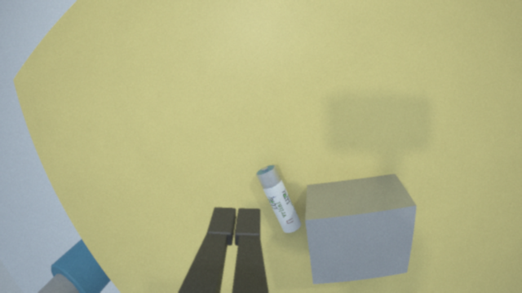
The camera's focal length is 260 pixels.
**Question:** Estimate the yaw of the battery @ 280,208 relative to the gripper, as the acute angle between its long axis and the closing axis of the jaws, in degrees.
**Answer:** 64

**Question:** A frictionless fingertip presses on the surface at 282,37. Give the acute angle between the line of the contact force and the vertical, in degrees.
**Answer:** 0

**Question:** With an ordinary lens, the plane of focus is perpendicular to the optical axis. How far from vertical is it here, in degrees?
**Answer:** 69

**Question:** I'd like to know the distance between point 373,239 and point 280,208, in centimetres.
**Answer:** 6.6

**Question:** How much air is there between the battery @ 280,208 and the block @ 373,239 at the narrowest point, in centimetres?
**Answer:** 0.7

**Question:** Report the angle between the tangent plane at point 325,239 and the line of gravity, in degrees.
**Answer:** 90

